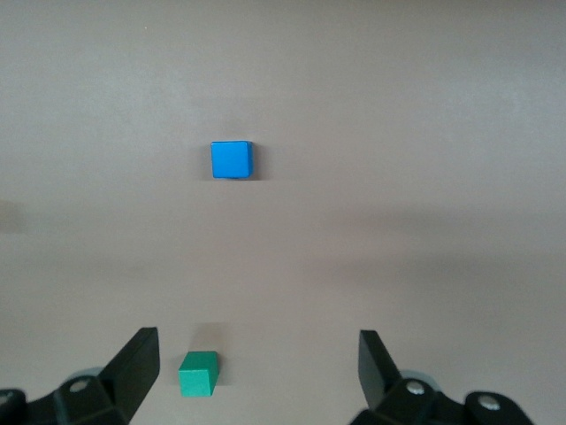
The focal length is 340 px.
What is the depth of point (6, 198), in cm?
53.4
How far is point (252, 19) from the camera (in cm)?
47.4
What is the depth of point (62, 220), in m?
0.539
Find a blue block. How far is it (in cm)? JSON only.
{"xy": [232, 159], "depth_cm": 46.4}
